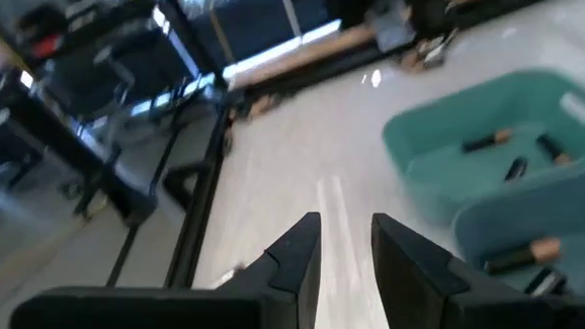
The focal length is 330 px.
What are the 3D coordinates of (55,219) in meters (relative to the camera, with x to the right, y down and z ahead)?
(-1.871, 0.432, 2.630)

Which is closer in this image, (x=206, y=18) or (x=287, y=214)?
(x=287, y=214)

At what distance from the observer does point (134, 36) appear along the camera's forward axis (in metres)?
2.878

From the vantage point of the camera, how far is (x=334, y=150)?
408 millimetres

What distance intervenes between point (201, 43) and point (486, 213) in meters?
2.336

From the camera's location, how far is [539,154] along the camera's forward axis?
282 millimetres

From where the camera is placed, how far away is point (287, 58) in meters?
0.659

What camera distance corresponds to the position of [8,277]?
89.31 inches

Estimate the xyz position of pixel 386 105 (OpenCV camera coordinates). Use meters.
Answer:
(0.124, -0.078, 0.432)

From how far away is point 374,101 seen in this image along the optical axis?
0.450 meters

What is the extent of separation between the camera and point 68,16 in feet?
5.646

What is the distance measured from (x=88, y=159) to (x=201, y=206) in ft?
6.199

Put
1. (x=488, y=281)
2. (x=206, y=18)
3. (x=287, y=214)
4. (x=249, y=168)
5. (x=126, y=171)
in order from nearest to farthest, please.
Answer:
1. (x=488, y=281)
2. (x=287, y=214)
3. (x=249, y=168)
4. (x=206, y=18)
5. (x=126, y=171)

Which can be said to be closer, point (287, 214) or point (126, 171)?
point (287, 214)

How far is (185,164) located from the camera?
469 millimetres

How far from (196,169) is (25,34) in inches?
76.63

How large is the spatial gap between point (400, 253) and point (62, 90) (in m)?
3.844

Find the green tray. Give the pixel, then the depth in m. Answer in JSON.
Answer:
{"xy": [505, 148], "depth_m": 0.302}
